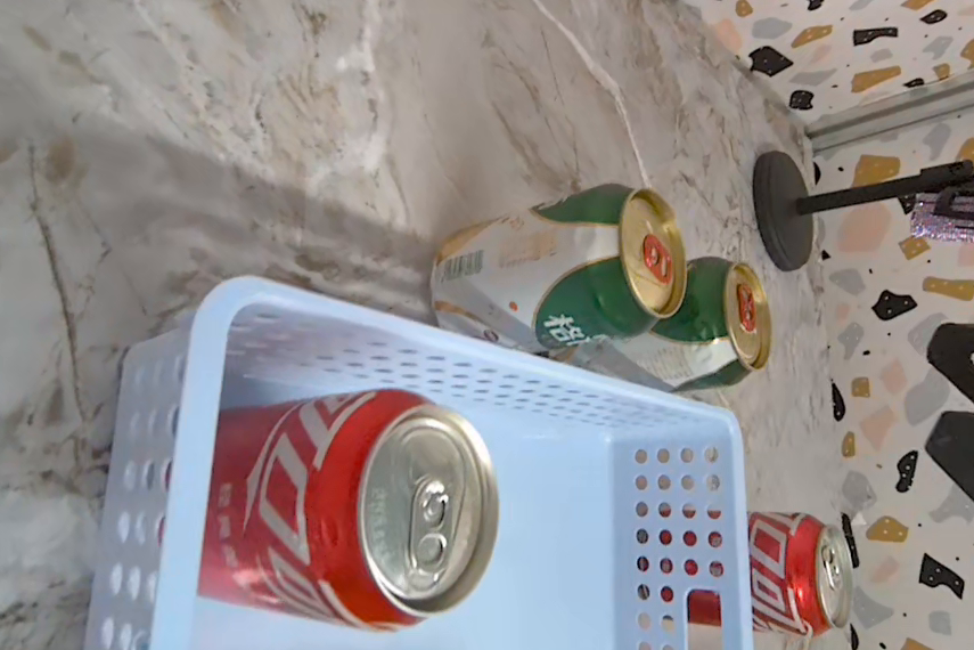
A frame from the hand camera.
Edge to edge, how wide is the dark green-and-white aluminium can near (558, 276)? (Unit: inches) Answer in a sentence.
The real-world width of the dark green-and-white aluminium can near (558, 276) is close to 2.4 in.
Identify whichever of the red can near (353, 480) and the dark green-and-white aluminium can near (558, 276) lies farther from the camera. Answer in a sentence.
Looking at the red can near (353, 480) and the dark green-and-white aluminium can near (558, 276), the one further back is the dark green-and-white aluminium can.
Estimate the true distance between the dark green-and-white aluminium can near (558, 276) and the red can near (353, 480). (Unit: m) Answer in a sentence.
distance from the dark green-and-white aluminium can near (558, 276) to the red can near (353, 480) is roughly 0.152 m
